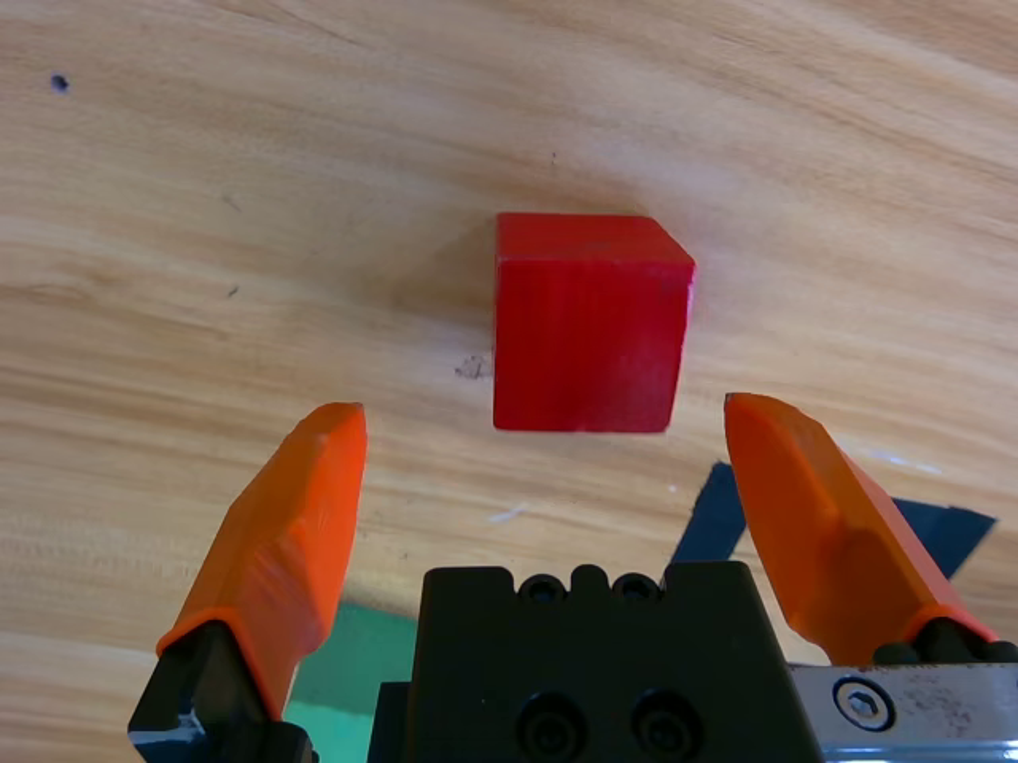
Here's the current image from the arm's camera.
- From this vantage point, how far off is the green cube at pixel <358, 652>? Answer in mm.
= 207
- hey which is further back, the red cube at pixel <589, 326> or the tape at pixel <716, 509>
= tape
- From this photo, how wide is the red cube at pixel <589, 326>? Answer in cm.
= 3.9
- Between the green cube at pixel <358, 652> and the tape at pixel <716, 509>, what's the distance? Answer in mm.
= 127
